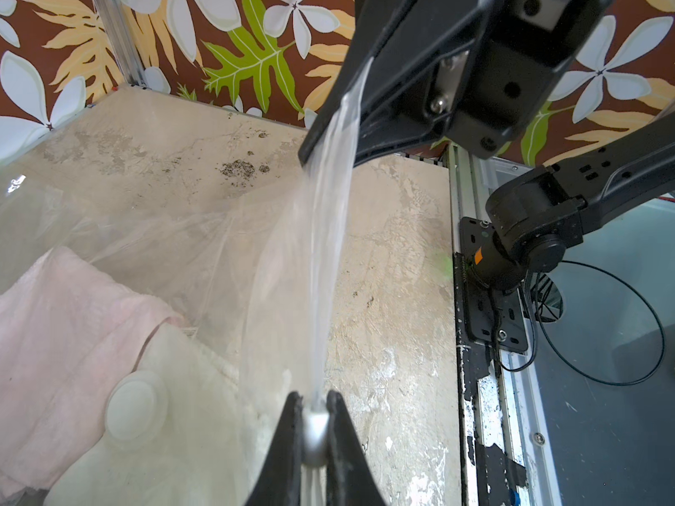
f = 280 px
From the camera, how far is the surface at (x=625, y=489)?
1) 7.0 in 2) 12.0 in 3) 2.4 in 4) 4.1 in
2

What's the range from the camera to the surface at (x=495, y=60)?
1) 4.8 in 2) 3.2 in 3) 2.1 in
1

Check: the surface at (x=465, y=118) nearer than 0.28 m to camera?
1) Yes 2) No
1

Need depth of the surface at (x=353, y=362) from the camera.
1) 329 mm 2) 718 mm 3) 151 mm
1

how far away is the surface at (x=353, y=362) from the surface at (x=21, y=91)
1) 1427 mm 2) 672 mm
2

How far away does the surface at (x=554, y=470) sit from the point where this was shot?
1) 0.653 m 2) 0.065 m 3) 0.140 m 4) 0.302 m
4

